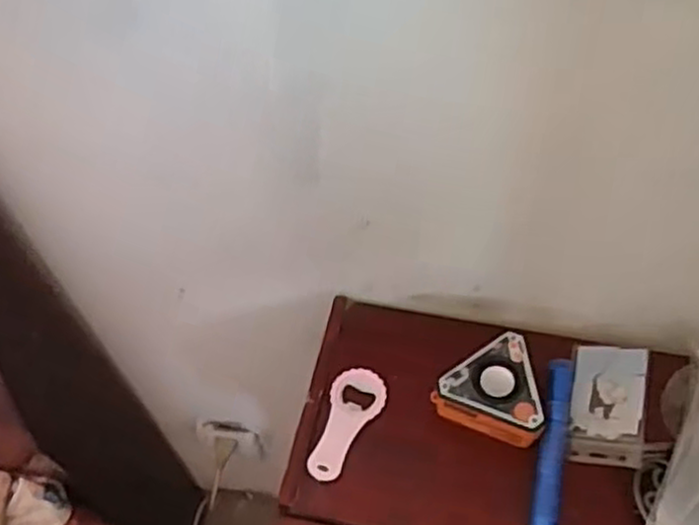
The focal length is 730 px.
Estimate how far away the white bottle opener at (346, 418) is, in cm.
61.7
